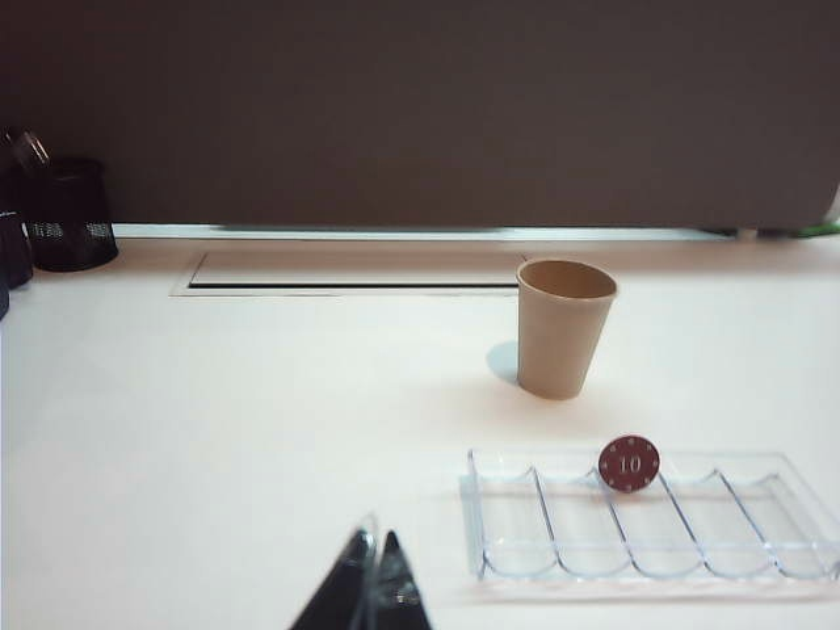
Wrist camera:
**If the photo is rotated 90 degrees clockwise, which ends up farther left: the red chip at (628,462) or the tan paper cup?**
The red chip

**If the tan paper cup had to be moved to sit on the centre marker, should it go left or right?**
Left

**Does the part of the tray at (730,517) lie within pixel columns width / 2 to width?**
Yes

